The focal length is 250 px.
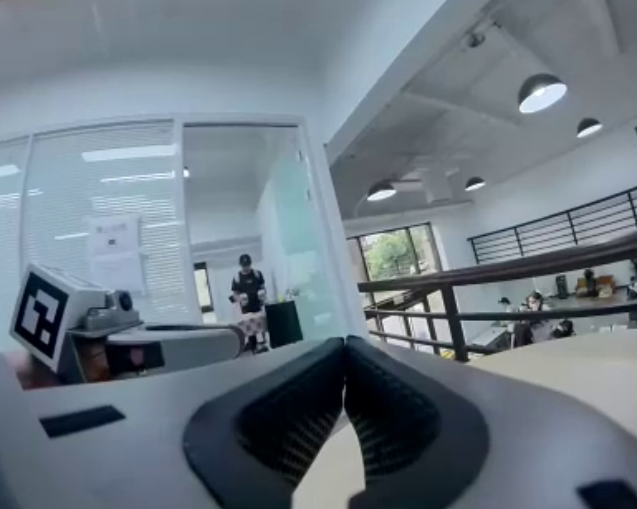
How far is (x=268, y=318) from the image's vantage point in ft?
8.479

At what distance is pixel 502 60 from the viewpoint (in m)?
2.297

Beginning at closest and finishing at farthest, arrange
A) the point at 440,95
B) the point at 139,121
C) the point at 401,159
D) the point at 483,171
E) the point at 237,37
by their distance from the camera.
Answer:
1. the point at 139,121
2. the point at 237,37
3. the point at 440,95
4. the point at 401,159
5. the point at 483,171

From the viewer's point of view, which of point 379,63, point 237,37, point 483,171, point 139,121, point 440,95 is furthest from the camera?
point 483,171

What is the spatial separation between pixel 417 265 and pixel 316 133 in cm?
491.5

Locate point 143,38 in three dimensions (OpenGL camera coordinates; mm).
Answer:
(-1447, 1574, -1308)

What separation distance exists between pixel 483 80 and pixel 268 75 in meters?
3.406

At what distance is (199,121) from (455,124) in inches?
172.44

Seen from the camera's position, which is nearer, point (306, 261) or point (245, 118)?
point (245, 118)

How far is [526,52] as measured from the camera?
2.018m

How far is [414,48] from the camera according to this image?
0.911 metres

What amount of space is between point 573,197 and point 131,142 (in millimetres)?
6789

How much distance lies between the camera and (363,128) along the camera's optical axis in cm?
164.1

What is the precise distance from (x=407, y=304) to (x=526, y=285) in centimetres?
487.2

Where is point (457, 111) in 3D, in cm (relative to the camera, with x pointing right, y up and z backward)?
(227.7, 230.6, -326.7)

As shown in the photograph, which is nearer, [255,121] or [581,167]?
[255,121]

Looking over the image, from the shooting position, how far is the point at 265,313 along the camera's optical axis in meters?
2.588

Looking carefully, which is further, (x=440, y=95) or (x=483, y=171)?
(x=483, y=171)

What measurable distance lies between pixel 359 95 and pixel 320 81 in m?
0.698

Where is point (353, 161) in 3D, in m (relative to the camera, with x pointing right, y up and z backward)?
(0.615, 1.686, -4.266)

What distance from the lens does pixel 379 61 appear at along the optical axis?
109.7 centimetres

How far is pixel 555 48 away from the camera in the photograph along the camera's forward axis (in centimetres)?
197.4

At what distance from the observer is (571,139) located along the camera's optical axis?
3.149 m
